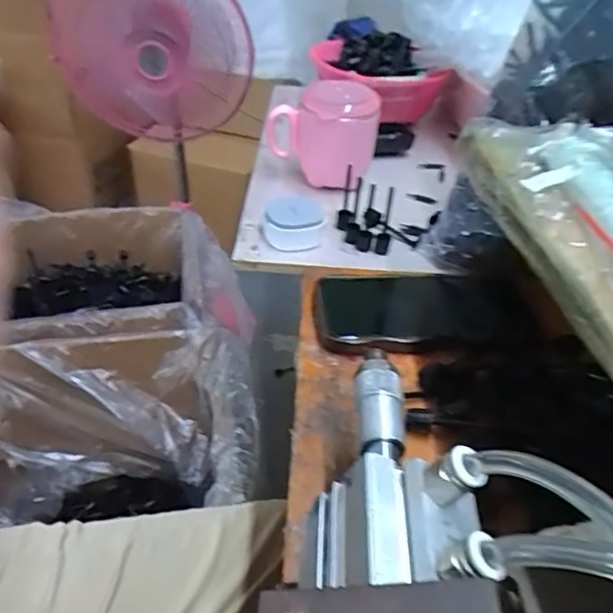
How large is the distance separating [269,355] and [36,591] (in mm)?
996

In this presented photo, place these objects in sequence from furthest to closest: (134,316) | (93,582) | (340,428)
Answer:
(134,316)
(93,582)
(340,428)

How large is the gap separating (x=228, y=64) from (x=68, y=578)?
2.993ft

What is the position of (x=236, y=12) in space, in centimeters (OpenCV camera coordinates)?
(-11.9, -50.0, 92.2)

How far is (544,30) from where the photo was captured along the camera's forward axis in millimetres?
430

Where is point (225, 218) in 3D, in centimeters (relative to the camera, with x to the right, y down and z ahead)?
(-24.8, -27.0, 166.6)

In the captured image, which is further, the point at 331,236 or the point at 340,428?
the point at 331,236

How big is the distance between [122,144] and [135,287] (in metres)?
0.759

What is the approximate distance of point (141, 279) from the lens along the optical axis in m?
1.068

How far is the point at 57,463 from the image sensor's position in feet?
2.569

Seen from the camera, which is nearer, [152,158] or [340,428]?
[340,428]

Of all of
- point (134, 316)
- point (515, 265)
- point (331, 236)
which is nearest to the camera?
point (515, 265)

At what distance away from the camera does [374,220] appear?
52.5 centimetres

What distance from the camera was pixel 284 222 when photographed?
476mm

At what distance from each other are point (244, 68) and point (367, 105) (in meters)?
0.559

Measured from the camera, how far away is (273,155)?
0.590m

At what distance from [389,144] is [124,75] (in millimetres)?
607

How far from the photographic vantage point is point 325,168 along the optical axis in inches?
22.23

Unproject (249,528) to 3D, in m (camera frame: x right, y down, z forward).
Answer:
(-0.049, 0.190, 0.464)

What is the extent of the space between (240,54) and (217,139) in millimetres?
594

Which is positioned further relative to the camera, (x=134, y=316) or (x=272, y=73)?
(x=272, y=73)

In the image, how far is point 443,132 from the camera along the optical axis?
2.338ft

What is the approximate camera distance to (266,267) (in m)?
0.479
